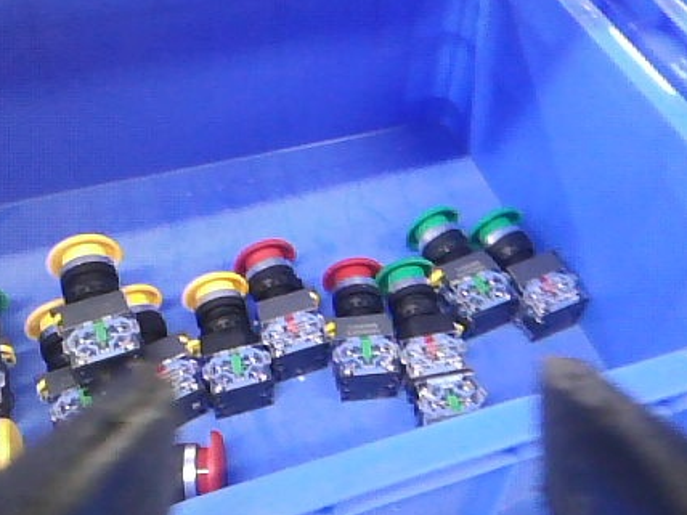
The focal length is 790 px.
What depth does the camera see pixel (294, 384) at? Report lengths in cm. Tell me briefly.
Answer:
It's roughly 44.7 centimetres from the lens.
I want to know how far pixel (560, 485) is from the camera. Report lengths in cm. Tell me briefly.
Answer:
10.1 centimetres.
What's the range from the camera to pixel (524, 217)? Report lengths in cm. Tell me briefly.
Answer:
The depth is 51.1 centimetres.
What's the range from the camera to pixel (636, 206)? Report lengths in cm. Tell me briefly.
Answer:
Somewhere near 39.5 centimetres.
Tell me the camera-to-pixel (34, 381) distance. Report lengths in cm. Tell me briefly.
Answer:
Approximately 41.4 centimetres.
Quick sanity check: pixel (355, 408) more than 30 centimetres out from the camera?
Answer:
yes
